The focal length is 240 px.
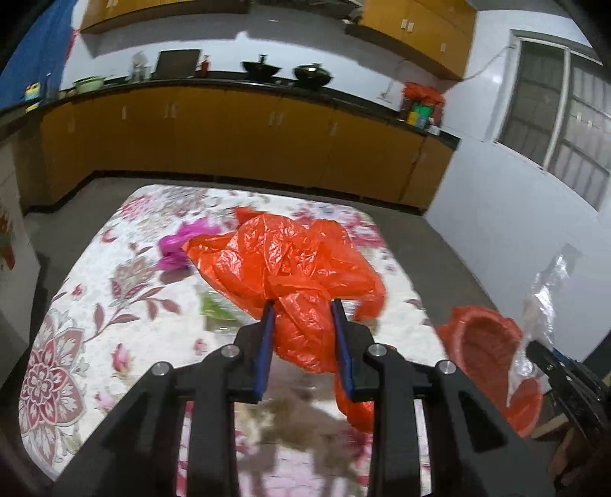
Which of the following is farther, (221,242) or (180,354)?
(180,354)

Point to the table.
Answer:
(96,306)

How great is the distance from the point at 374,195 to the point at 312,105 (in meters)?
0.903

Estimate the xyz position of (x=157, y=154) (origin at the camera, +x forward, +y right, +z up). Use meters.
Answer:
(1.381, -1.078, 0.701)

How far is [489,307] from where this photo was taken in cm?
120.6

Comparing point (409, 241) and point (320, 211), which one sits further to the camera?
point (409, 241)

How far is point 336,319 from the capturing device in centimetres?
10.1

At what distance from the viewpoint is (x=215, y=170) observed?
155.9cm

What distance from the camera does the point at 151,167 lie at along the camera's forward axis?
1430mm

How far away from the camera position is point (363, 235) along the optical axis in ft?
1.548

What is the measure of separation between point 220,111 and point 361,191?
125.1 centimetres

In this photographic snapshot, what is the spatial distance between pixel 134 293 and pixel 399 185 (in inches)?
79.20

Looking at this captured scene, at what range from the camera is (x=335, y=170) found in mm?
1704

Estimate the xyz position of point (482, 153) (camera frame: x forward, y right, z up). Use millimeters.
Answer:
(1365, 1441, 777)

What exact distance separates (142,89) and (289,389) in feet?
6.142

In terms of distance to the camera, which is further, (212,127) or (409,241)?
(409,241)

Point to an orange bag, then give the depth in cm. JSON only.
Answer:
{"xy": [290, 264], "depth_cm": 12.5}

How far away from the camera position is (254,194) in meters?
0.491

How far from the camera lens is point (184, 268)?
0.293 metres
